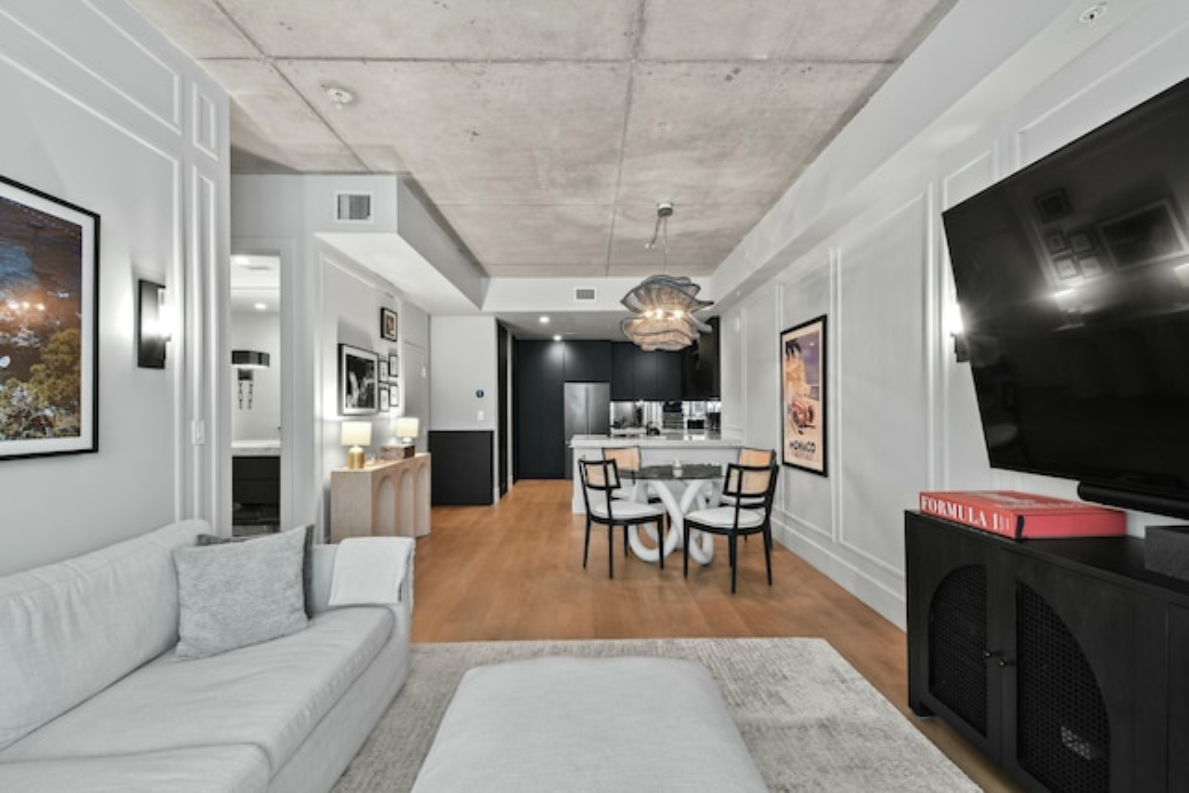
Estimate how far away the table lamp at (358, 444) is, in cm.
480.1
